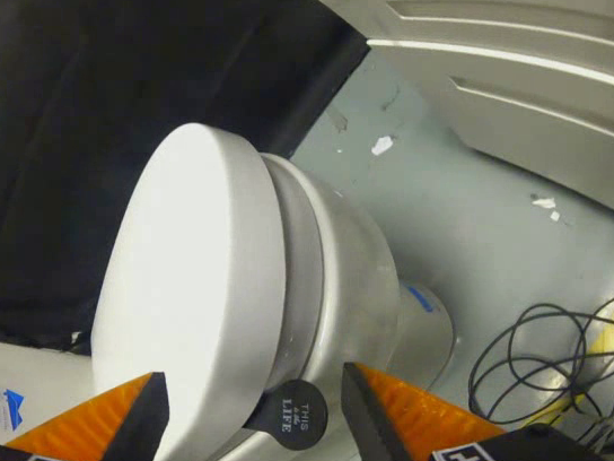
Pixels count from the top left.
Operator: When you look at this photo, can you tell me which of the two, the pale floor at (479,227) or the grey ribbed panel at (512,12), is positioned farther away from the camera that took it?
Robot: the pale floor
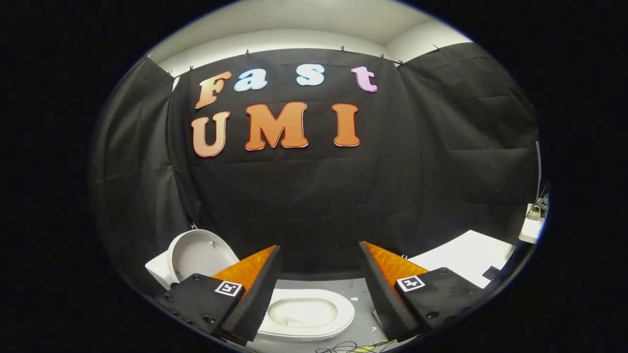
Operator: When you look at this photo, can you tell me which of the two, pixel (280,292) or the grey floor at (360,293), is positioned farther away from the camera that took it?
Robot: the grey floor at (360,293)
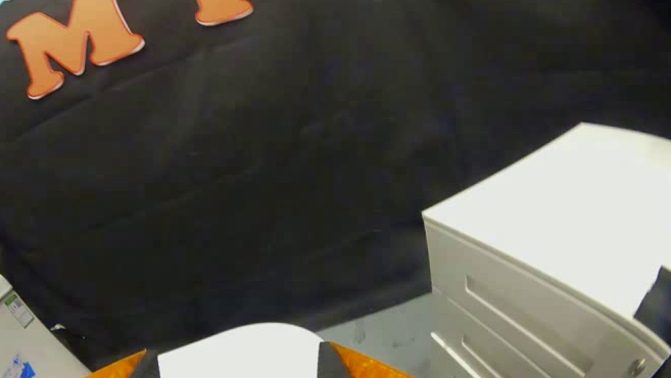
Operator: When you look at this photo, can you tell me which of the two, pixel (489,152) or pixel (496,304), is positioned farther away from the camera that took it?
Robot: pixel (489,152)
